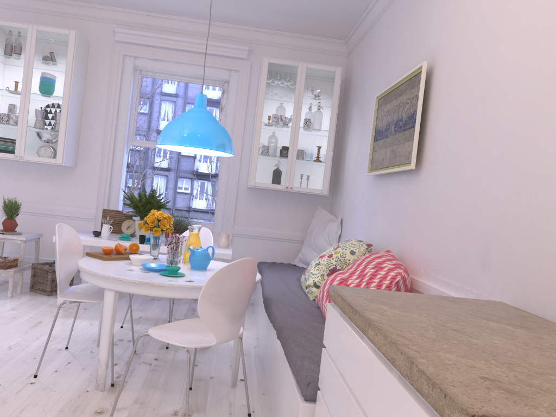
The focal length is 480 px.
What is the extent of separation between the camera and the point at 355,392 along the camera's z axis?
1.27m

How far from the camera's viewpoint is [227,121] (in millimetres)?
5219

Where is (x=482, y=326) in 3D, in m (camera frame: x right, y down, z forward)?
(0.56, 0.32, 1.32)

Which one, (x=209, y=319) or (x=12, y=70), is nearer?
(x=209, y=319)

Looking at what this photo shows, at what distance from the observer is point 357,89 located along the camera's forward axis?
15.3ft

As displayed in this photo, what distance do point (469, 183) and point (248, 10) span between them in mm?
3256

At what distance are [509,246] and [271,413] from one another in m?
1.49

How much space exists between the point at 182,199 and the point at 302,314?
5.98m

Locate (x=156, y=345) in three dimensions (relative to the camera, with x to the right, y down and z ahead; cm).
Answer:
(-87, 98, 345)

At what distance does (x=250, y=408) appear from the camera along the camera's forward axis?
259cm

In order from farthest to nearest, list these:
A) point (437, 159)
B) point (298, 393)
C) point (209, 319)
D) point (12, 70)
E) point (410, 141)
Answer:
1. point (12, 70)
2. point (410, 141)
3. point (437, 159)
4. point (209, 319)
5. point (298, 393)

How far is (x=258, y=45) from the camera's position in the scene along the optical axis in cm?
519

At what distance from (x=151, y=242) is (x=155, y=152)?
5429mm

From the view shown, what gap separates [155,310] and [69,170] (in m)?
1.81

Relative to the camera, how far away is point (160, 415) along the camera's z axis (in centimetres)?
239

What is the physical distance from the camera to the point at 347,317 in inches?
60.0

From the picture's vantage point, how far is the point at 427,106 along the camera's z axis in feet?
9.32

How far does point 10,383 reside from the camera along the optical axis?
2.57 metres

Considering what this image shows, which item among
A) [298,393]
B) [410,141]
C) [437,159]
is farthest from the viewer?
[410,141]

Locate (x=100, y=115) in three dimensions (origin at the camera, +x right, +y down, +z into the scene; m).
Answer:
(-1.86, -0.97, 5.06)

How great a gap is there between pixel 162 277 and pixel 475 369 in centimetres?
202

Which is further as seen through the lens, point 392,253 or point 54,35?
point 54,35

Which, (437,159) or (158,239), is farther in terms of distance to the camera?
(158,239)
